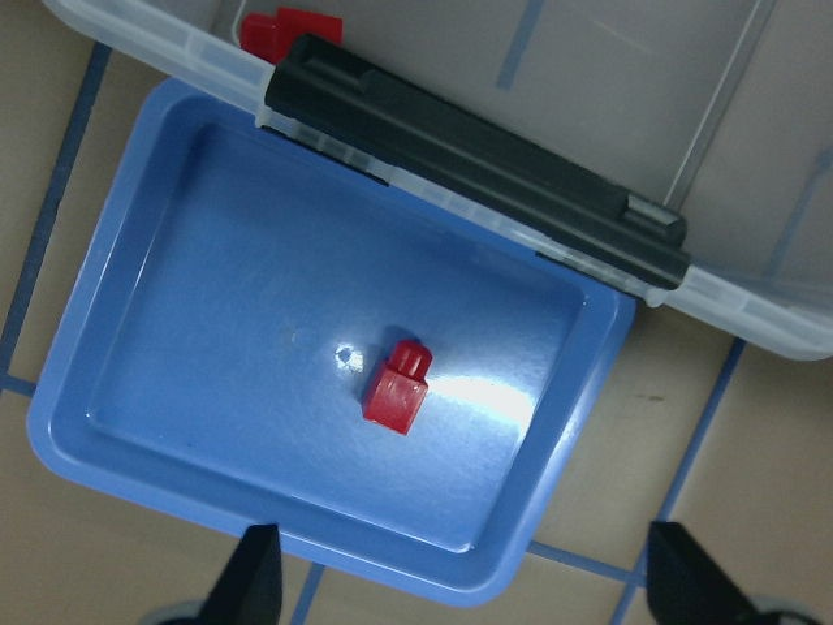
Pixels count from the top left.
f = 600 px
1. How much left-right adjustment before the fingers are lined up with the red block at pixel (x=398, y=387)? Roughly is fine.
1 inch to the left
2. How far must you still advance to be level with the red block at pixel (x=398, y=387)? Roughly is fine.
About 9 inches
